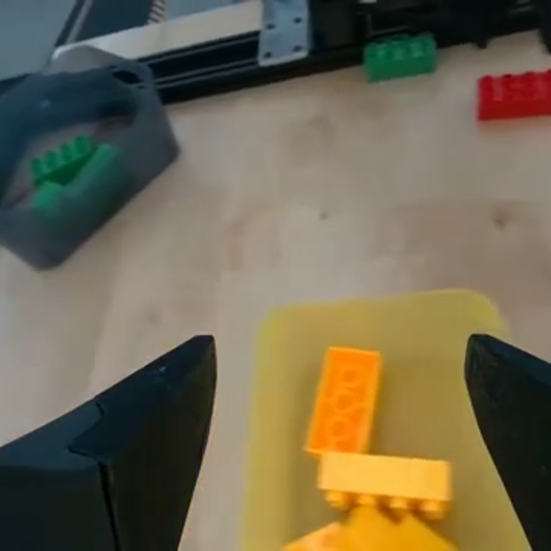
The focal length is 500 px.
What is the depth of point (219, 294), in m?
0.37
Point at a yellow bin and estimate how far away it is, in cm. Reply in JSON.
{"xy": [415, 326], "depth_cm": 27.9}
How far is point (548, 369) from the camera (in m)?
0.09
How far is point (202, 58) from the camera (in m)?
0.53
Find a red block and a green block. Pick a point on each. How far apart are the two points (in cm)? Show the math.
Red block: at (516, 97), depth ≈ 38.3 cm
Green block: at (398, 58), depth ≈ 44.5 cm
Gap across the image ≈ 9.7 cm
Depth gap = 44.5 − 38.3 = 6.2 cm
Total distance = √(gap across the image² + depth gap²) = √(9.7² + 6.2²) = 11.5 cm
